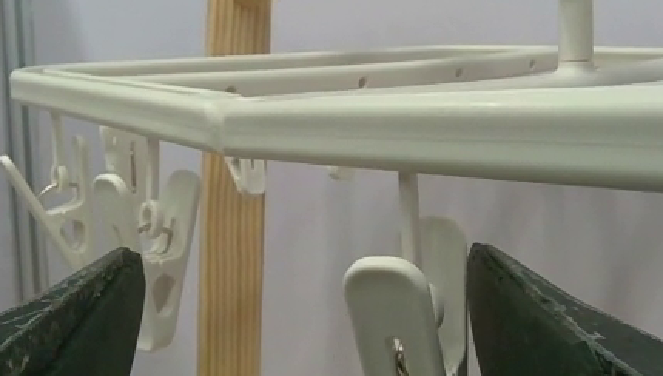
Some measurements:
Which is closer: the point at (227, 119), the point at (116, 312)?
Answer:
The point at (116, 312).
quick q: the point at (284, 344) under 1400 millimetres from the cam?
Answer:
Yes.
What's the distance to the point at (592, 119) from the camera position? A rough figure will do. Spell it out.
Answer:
Ninety-nine millimetres.
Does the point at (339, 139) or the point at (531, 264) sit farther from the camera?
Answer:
The point at (531, 264).
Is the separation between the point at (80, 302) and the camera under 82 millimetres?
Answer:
No.
